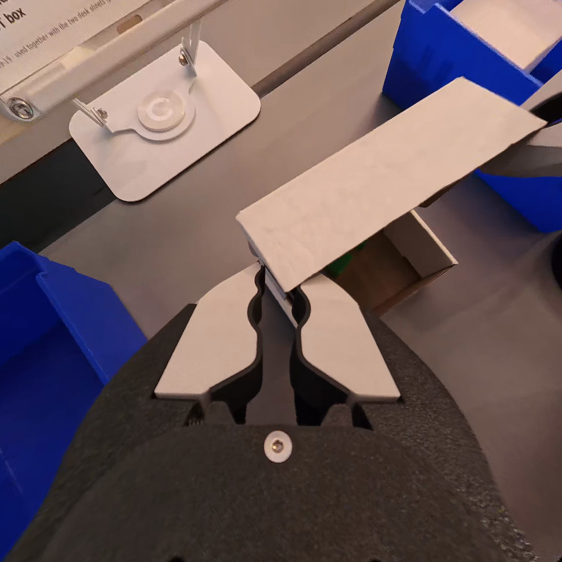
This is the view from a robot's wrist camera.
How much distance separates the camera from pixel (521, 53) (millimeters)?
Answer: 250 millimeters or so.
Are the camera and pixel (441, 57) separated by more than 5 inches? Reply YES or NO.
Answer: YES.
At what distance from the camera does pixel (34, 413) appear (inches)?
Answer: 10.0 inches.
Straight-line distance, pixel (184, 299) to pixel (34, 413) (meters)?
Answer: Straight line: 0.198 meters.
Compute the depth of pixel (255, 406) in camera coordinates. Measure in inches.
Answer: Roughly 9.8 inches.
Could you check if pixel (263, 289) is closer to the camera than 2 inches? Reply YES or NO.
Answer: NO.
